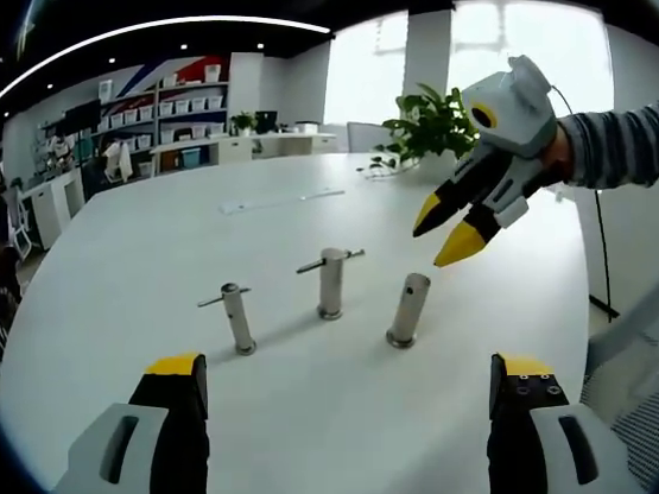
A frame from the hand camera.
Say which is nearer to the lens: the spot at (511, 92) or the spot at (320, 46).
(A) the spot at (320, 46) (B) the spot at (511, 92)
(B)
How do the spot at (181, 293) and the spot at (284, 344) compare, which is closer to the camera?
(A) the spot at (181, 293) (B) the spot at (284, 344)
(B)
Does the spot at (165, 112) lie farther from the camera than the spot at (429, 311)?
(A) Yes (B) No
(A)
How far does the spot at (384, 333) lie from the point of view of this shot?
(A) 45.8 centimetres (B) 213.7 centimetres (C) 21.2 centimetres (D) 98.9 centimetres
(C)
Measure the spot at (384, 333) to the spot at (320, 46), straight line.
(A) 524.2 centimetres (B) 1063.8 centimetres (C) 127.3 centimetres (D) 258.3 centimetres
(A)
